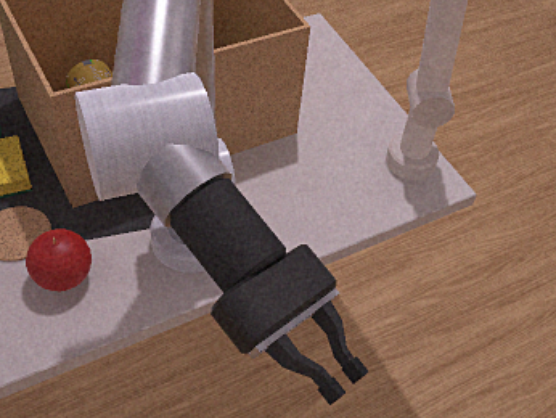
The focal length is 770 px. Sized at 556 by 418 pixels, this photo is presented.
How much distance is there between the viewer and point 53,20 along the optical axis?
1203mm

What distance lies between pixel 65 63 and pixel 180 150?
2.462 feet

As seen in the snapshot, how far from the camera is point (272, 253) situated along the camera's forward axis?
586mm

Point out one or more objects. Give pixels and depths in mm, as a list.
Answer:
- sponge (4,168): 1146 mm
- coaster (12,232): 1109 mm

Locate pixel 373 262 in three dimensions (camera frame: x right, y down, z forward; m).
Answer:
(0.245, 0.138, 1.949)

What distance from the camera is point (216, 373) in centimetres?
172.6

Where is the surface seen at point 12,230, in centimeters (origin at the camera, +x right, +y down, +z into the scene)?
(-37.4, 3.0, 111.0)

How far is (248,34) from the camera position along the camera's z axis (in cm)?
130.9

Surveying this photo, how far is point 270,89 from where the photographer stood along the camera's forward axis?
117.0 cm

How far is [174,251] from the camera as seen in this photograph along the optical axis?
42.08 inches

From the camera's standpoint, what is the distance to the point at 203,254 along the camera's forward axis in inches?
23.40

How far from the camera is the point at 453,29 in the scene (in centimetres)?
101.9

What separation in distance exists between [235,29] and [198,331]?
2.460 feet
